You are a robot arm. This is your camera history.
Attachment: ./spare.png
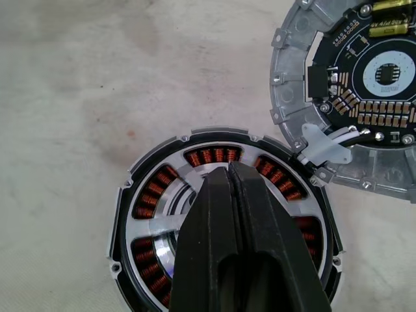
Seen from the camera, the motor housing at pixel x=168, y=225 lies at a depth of 11 cm.
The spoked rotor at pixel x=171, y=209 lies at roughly 12 cm from the camera.
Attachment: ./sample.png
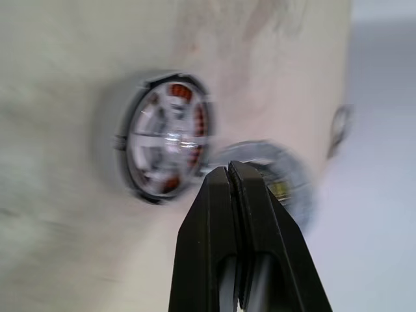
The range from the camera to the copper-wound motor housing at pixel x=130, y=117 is 15 cm.
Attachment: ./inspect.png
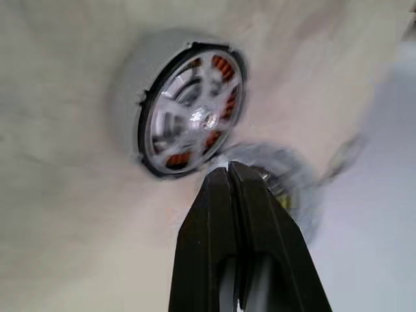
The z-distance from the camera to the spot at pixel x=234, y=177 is 8 cm.
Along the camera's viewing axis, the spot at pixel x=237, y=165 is 8 cm out.
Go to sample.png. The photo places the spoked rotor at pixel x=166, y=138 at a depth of 18 cm.
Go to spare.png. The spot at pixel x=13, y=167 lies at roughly 15 cm from the camera.
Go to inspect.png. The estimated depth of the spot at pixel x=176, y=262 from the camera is 6 cm.
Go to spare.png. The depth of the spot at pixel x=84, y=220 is 13 cm.
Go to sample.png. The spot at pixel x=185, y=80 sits 18 cm from the camera.
